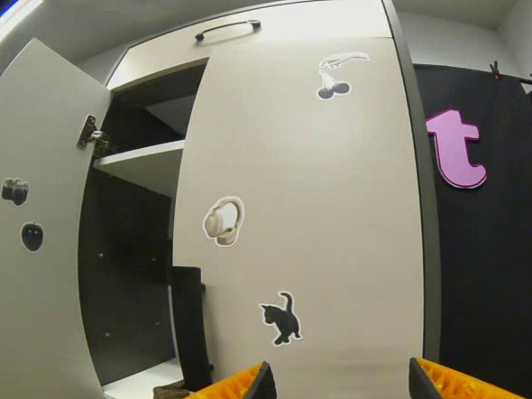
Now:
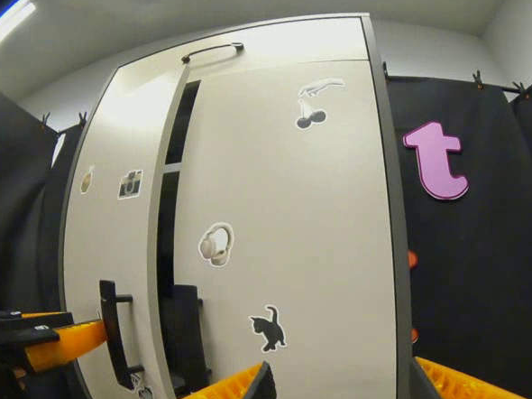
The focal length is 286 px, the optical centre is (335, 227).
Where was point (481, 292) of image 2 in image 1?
[499, 286]
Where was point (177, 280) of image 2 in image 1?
[176, 261]
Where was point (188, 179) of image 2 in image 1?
[192, 155]
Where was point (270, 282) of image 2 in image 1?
[285, 265]
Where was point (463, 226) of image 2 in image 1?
[482, 215]
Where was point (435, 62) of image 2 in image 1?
[449, 54]
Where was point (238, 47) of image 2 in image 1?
[254, 24]
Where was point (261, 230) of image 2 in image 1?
[275, 206]
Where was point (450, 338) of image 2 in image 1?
[466, 333]
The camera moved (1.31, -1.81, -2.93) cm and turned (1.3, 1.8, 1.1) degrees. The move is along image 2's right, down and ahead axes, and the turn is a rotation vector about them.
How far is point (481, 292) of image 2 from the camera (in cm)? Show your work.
In image 1: (499, 286)
Lens distortion: too large to triangulate
Depth ≈ 63.0 cm
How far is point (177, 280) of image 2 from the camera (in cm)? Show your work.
In image 1: (176, 261)
Lens distortion: too large to triangulate
Depth ≈ 28.1 cm
